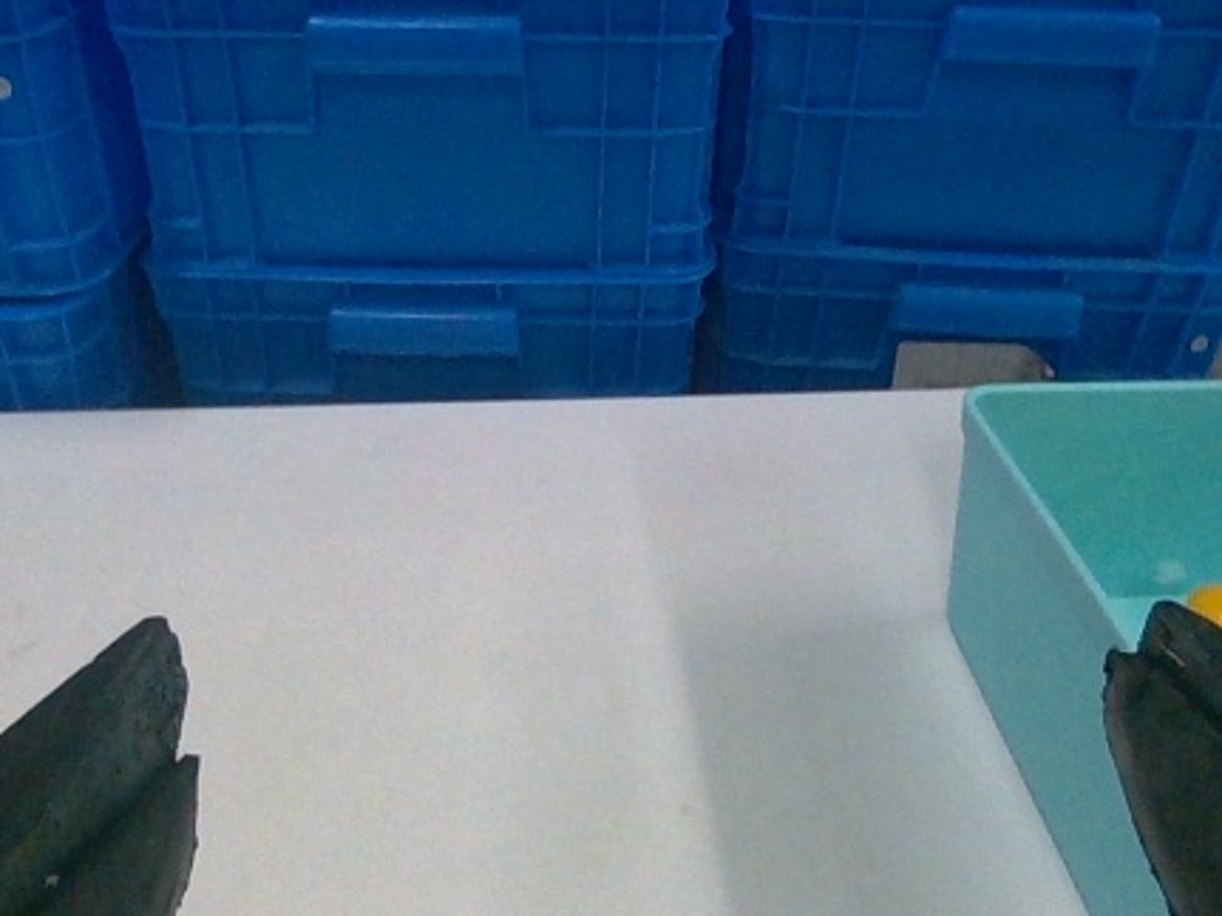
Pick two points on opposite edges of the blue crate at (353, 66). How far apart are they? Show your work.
Real size ≈ 28.6 cm
Edge pixels: (131, 66), (718, 66)
Size in the image = 718 - 131 = 587 px
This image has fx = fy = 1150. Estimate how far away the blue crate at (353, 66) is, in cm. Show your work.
Depth = focal length * real size / size in the image = 1150 * 28.6 / 587 = 56.0 cm
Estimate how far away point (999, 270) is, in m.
0.646
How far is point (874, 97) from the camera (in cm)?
60.6
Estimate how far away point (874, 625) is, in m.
0.453
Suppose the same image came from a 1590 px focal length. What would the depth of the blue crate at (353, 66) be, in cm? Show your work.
Depth = focal length * real size / size in the image = 1590 * 28.6 / 587 = 77.5 cm
